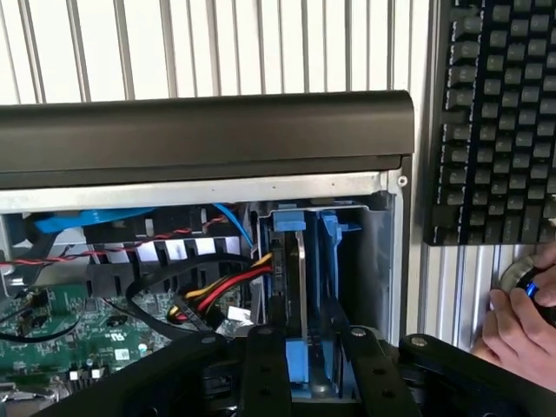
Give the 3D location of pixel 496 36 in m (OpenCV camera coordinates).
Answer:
(0.183, -0.147, 0.283)

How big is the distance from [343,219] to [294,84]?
0.163 m

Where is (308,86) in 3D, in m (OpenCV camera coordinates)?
(0.029, -0.119, 0.322)

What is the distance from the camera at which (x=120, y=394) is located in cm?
7.5

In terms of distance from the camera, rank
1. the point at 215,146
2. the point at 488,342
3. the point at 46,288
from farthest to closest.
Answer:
the point at 488,342, the point at 46,288, the point at 215,146

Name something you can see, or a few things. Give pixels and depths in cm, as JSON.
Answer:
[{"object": "disk", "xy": [300, 287], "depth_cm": 19.2}, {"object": "keyboard", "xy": [494, 122], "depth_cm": 30.0}]

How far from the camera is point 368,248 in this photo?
223mm

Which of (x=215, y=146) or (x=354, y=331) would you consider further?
(x=215, y=146)

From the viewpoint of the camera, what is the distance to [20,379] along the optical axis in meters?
0.338

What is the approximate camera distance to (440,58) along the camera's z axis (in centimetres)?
30.8

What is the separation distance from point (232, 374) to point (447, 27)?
328 millimetres

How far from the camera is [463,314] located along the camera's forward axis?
1.236 feet

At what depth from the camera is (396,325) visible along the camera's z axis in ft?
0.597

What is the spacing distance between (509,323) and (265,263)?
29.8 cm

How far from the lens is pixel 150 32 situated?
0.306 m

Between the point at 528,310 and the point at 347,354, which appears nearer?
the point at 347,354

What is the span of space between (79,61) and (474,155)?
367 millimetres

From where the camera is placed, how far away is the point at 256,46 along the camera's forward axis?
31.3 centimetres
